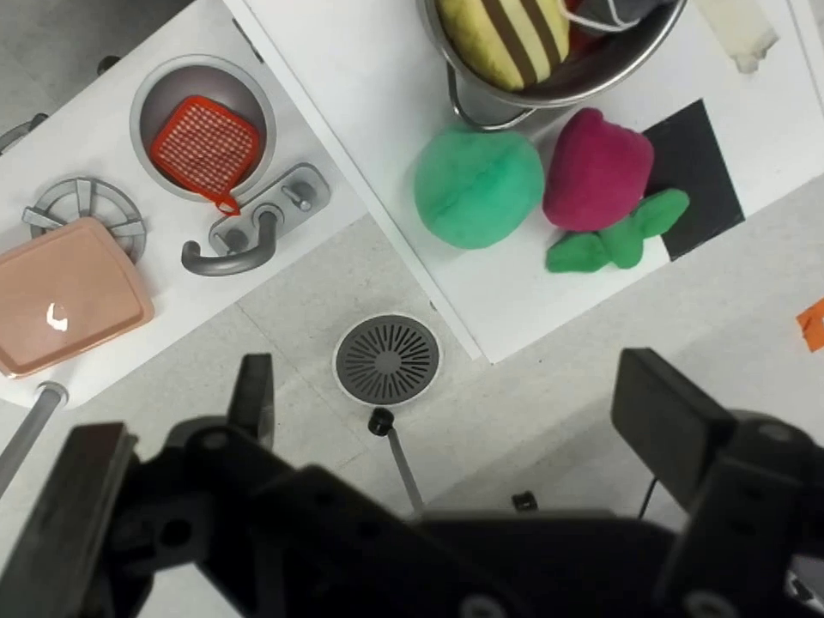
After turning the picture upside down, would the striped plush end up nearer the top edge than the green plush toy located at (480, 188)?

no

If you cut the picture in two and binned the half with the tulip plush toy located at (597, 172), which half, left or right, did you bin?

right

